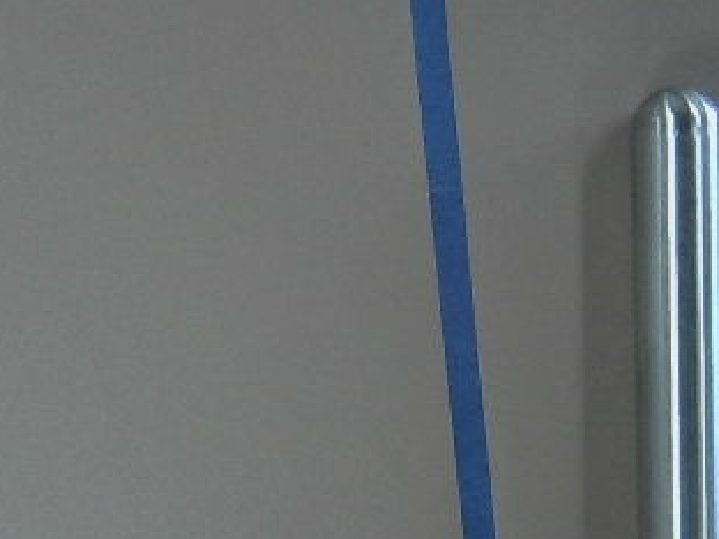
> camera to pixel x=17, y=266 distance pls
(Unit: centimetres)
31.6 centimetres
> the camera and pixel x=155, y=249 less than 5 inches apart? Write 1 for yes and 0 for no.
0
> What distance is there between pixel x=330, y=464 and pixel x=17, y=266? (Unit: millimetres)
112 millimetres
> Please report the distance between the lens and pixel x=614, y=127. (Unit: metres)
0.314 metres
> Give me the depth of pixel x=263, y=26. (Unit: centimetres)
31.0 centimetres
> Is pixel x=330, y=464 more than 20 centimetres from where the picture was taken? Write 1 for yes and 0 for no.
1
